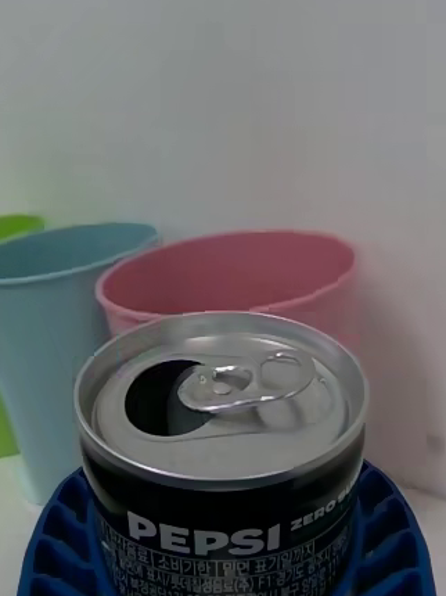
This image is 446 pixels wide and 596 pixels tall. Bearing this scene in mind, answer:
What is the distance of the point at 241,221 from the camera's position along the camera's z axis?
0.458 meters

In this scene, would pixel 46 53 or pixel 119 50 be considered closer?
pixel 119 50

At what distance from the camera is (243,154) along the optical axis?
1.425 ft

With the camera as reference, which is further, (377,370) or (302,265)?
(377,370)

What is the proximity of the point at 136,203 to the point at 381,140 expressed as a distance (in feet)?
0.810

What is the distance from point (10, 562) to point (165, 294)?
245mm

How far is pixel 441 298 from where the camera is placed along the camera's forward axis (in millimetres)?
382

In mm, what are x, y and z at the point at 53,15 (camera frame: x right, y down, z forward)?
(-158, -263, 501)

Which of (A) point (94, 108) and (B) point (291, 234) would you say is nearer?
(B) point (291, 234)

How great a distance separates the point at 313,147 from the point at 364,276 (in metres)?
0.103

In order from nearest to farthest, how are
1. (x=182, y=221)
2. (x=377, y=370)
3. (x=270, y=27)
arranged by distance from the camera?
(x=270, y=27), (x=377, y=370), (x=182, y=221)

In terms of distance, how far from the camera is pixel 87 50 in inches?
19.31

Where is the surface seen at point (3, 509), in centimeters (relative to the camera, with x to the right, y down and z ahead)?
(-19.6, 18.9, 48.4)

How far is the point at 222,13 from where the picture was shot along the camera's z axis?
40.0 cm

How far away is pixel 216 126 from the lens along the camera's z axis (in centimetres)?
43.9

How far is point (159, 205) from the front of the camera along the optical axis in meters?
0.506

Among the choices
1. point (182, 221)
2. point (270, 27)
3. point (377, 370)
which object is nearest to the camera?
point (270, 27)

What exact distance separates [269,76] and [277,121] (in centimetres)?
3.2

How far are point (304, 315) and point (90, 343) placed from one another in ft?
0.606

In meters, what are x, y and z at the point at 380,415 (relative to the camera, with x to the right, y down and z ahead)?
(0.129, 0.096, 0.447)

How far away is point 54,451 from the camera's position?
16.91 inches

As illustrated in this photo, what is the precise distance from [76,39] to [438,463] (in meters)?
0.482

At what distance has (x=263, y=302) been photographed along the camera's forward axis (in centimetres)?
41.9
